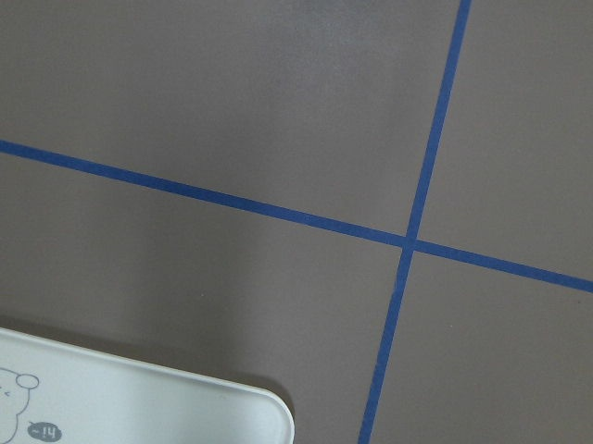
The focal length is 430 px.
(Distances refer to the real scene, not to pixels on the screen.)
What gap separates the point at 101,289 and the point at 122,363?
6.5 cm

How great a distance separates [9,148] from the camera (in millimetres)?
360

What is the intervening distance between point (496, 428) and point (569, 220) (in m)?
0.197

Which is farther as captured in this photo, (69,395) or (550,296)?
(550,296)

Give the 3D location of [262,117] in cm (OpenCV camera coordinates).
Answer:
(-2.9, -9.0, 37.1)

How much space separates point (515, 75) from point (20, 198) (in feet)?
1.455

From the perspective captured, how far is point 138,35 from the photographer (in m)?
0.366

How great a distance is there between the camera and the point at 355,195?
14.73 inches

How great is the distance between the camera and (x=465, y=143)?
37.9 cm

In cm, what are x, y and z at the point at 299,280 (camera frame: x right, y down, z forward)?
(0.3, 5.3, 37.2)

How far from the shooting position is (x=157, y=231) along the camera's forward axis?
1.201 feet

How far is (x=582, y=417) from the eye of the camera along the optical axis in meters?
0.383

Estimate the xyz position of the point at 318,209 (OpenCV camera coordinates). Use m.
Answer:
(0.019, -0.009, 0.373)

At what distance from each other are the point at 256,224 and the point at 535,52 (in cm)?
29.3

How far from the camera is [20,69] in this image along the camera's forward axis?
36.1 centimetres

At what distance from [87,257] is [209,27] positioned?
224 millimetres

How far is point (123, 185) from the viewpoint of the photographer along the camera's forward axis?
0.365 meters

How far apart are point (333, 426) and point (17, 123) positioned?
0.376 metres

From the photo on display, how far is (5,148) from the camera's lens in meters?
0.360
